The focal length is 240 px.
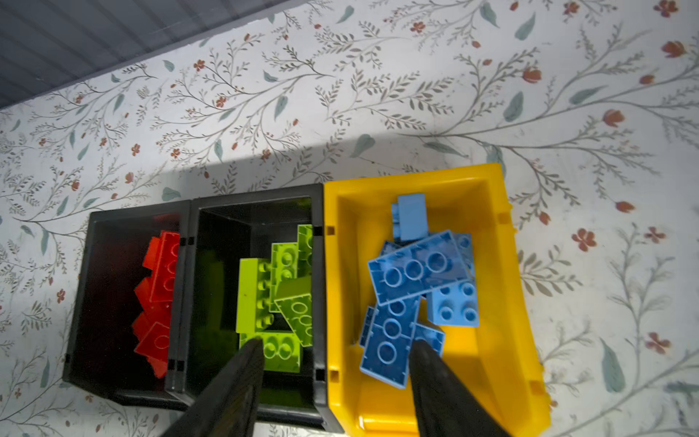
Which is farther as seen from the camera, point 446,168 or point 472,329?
point 446,168

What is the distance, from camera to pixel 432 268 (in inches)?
6.56

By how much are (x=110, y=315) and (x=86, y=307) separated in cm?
2.2

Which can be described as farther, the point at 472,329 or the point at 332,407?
the point at 472,329

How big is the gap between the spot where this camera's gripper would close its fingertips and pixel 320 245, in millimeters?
89

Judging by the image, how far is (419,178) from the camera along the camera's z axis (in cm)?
17.0

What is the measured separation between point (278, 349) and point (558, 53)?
1.259 feet

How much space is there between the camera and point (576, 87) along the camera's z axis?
0.754ft

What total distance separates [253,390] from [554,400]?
235mm

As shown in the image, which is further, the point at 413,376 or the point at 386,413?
the point at 386,413

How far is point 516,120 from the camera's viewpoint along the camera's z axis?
23.7cm

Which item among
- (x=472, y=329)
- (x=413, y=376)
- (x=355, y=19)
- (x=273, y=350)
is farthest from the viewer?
(x=355, y=19)

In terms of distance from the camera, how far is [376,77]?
0.283m

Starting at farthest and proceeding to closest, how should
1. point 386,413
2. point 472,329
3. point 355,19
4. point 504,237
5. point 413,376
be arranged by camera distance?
1. point 355,19
2. point 472,329
3. point 386,413
4. point 504,237
5. point 413,376

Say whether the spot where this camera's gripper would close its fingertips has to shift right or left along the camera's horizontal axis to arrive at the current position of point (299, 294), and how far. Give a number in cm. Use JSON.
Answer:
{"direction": "left", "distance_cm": 3.2}

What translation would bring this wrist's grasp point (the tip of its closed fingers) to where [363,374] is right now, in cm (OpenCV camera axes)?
(2.1, 8.3, 12.3)

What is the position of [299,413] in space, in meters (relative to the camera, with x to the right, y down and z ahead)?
(-0.031, 0.145, 0.191)

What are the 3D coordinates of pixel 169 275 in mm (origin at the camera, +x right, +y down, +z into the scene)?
(-170, 57, 246)

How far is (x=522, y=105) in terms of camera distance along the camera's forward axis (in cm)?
23.9

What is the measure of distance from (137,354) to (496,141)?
418 mm

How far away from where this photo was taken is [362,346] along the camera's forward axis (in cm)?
19.6

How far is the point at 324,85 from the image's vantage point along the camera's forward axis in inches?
11.74

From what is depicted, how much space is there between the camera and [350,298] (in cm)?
19.3

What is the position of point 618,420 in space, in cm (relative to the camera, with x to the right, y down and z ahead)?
(20.5, 14.1, 17.9)

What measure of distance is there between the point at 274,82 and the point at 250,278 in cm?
23.2

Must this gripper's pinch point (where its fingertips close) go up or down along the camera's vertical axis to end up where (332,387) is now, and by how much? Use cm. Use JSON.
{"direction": "down", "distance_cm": 5.2}

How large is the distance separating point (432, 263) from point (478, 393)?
113 mm
